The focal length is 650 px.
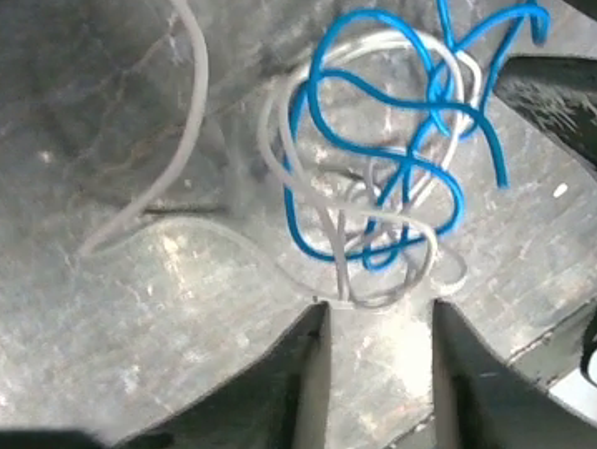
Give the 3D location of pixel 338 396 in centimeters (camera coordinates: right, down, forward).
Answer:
(1.6, 6.7, 25.3)

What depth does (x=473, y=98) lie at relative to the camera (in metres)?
0.17

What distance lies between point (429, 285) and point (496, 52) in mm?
97

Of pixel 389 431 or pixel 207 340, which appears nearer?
pixel 207 340

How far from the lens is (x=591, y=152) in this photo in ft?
0.47

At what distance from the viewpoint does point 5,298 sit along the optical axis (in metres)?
0.13

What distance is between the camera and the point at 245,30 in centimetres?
11.9

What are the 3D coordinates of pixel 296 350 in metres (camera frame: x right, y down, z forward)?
(0.000, 0.022, 0.114)

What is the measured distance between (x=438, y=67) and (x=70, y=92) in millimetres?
79

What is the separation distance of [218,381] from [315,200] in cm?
7.3

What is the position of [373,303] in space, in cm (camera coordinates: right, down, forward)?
(2.5, 2.6, 21.3)

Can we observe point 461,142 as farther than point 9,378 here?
Yes

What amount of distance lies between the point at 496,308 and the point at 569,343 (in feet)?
0.51

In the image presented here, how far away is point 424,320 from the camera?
0.832 ft

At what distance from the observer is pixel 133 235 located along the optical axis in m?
0.14

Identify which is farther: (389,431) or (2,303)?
(389,431)

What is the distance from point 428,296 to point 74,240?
146mm

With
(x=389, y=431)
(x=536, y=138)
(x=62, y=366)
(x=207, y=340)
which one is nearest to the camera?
(x=62, y=366)

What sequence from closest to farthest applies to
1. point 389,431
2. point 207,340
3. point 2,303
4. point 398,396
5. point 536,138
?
point 2,303, point 207,340, point 536,138, point 398,396, point 389,431

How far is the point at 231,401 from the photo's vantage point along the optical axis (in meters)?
0.09

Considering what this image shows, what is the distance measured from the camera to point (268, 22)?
4.74 inches

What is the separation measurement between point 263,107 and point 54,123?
4.0 cm

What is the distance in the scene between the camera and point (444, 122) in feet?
0.54
